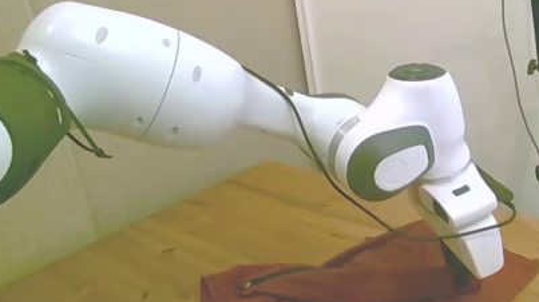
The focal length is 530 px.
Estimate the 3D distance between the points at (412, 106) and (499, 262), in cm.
22.0
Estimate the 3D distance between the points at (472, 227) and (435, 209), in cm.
4.9
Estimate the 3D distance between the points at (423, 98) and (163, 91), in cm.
28.5
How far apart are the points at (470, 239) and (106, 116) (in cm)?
41.5
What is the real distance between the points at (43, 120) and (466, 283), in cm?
59.5
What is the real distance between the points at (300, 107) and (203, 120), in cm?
19.7
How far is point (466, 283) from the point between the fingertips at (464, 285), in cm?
1.5
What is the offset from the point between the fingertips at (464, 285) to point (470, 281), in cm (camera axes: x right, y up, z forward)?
0.5, 1.0, -1.3
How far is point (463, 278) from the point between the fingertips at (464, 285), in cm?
2.9
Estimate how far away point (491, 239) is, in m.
0.621
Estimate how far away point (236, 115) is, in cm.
49.3
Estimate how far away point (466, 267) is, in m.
0.733
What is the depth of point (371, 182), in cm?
57.4
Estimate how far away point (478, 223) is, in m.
0.622
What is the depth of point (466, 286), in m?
0.755
